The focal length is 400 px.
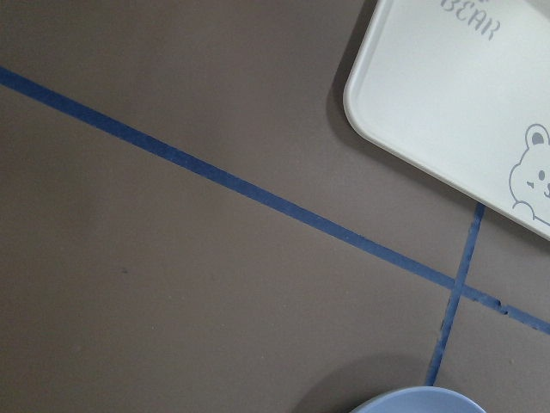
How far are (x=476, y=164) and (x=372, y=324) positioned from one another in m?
0.168

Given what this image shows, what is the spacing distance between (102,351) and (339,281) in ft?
0.564

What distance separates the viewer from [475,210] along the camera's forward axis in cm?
35.1

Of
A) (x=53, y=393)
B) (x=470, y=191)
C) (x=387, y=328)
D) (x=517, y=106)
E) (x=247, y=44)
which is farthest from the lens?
(x=517, y=106)

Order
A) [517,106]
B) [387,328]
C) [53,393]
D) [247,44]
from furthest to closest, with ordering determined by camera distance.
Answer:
1. [517,106]
2. [387,328]
3. [247,44]
4. [53,393]

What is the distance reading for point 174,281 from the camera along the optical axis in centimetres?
26.9

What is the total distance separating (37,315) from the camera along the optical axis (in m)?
0.243

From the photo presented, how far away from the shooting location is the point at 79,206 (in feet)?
0.835

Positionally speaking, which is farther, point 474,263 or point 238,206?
point 474,263

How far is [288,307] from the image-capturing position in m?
0.293

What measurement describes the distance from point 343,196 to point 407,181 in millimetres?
61

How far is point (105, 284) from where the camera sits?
0.839 ft

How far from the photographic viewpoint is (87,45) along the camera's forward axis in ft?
0.859

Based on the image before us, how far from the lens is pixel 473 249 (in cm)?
34.8

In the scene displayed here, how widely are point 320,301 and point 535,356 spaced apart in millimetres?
224

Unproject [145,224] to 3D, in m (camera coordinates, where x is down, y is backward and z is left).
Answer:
(0.011, -0.266, 0.086)

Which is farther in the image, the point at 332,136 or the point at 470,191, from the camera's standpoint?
the point at 470,191

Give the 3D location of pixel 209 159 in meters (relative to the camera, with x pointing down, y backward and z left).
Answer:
(-0.034, -0.282, 0.046)

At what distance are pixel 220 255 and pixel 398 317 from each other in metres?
0.154

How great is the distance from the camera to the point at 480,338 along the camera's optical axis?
346 millimetres

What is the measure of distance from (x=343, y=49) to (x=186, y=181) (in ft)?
0.543

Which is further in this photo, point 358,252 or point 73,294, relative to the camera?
point 358,252

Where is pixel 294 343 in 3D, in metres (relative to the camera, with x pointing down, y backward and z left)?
(0.099, -0.293, -0.014)
